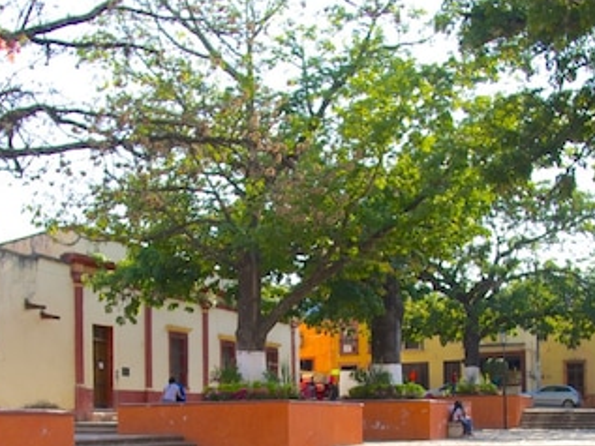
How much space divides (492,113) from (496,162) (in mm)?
1286

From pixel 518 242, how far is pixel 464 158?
16.4 metres

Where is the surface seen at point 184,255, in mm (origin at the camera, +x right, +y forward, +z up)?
(-2139, 21134, -647)

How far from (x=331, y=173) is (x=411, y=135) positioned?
3608 mm

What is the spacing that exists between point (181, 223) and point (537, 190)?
255 inches

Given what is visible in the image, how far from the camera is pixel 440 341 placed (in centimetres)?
4757

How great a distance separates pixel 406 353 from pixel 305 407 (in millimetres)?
36302

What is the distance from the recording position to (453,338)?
41831mm

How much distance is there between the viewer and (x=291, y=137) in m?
17.3

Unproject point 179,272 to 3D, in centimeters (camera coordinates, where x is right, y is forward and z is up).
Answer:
(-227, 2133, -98)

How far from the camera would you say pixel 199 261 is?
832 inches

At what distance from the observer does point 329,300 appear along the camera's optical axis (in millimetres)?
24739

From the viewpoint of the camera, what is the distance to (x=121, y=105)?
40.0ft

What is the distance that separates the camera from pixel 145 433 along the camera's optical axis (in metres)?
18.0

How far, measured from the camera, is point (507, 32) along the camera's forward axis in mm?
15314

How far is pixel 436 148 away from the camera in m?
18.9

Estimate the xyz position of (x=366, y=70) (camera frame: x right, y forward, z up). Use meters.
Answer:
(1.21, 19.53, 2.63)

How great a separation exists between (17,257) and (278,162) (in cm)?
1127
